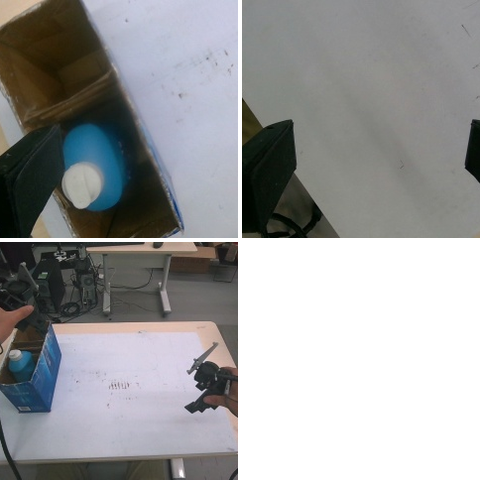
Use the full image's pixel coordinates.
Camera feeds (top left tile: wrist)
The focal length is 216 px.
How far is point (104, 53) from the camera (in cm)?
19.9
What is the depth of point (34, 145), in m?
0.075
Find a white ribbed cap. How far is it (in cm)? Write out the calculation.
Position in the image: (92, 174)
Opposite edges: (67, 197), (97, 170)
Span in the image = √((97 - 67)² + (197 - 170)²) = 40 px
Actual span ≈ 3.0 cm
Distance = focal length · actual span / span in the image = 216 · 3.0 / 40 = 16.2 cm
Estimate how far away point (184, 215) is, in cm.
36.0
